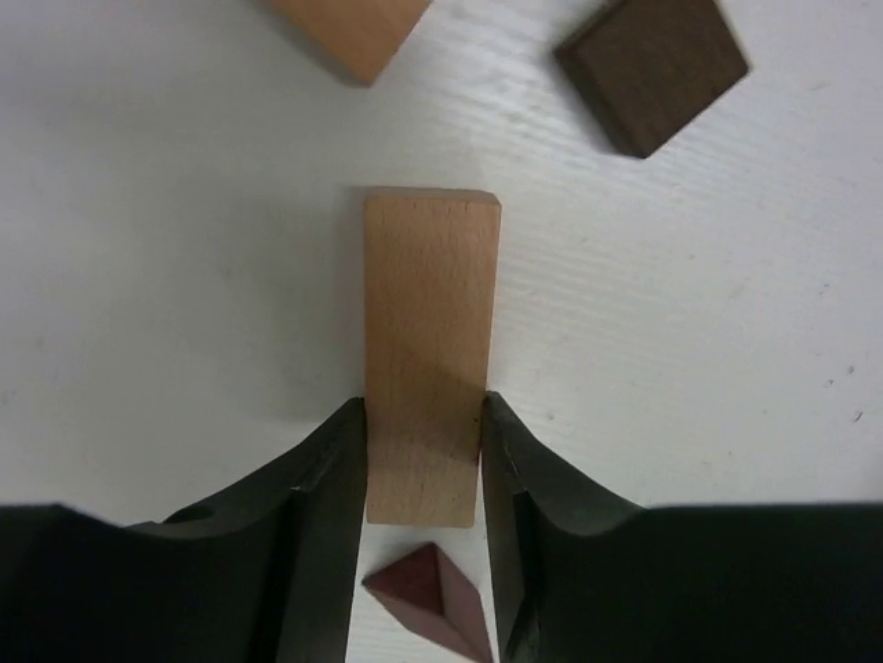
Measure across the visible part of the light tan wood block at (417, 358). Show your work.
True span ≈ 2.9 cm
Edges: (366, 358), (487, 358)
Span in the image = 487 - 366 = 121 px
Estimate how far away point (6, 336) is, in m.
0.133
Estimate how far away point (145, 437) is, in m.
0.148
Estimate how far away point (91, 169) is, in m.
0.120
